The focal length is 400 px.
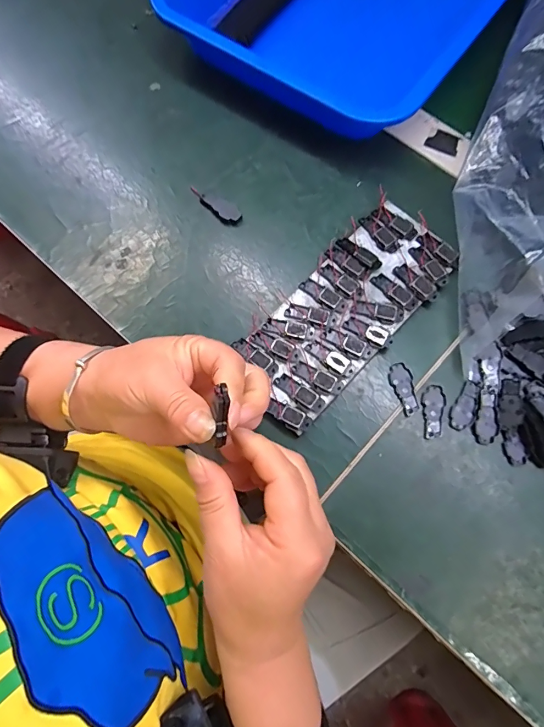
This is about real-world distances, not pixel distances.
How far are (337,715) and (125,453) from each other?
0.89 metres

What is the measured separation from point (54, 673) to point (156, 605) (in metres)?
0.07

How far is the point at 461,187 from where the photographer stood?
32.9 cm

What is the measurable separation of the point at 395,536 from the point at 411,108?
323mm

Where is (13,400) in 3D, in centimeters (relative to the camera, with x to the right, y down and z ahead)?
(-16.9, 2.5, 25.2)

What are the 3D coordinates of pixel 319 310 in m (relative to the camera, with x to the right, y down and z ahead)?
(0.036, -0.040, 0.311)

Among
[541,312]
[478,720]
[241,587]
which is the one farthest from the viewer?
[478,720]

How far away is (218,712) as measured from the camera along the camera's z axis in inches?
8.98

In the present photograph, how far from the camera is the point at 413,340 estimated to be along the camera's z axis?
1.030 ft

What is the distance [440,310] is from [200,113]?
0.945 ft

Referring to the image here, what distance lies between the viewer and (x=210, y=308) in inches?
12.41

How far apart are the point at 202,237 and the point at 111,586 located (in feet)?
0.87

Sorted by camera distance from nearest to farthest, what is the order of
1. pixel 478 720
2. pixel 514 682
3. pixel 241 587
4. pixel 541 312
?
1. pixel 241 587
2. pixel 514 682
3. pixel 541 312
4. pixel 478 720

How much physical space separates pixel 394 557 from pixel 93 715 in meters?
0.19

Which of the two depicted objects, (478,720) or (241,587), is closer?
(241,587)

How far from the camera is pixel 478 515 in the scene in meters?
0.28

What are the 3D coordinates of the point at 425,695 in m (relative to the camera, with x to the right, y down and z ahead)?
(0.337, 0.735, 0.870)

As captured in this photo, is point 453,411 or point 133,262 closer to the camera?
point 453,411

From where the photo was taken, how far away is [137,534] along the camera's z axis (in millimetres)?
277

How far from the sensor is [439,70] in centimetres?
33.5

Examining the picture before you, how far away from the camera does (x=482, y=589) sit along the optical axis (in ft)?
0.87

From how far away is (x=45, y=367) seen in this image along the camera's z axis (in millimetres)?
259

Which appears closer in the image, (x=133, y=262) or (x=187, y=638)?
(x=187, y=638)
